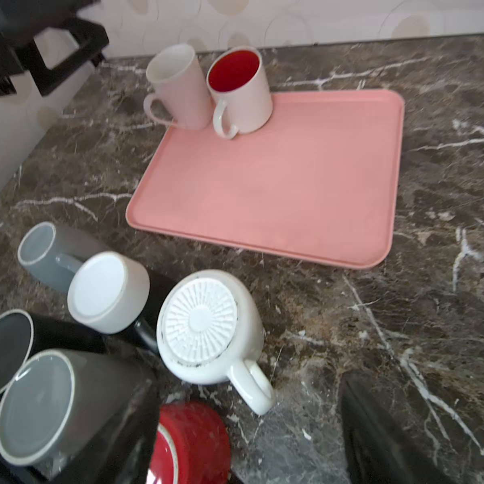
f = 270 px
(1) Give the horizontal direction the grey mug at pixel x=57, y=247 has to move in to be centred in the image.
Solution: right
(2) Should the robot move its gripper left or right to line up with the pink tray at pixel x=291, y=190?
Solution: right
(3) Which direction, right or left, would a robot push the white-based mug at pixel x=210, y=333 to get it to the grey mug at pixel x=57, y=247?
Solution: left
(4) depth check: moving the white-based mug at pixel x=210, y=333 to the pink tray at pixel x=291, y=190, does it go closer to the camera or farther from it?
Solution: farther
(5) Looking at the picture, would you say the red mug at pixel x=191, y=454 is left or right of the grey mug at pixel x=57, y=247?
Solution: right
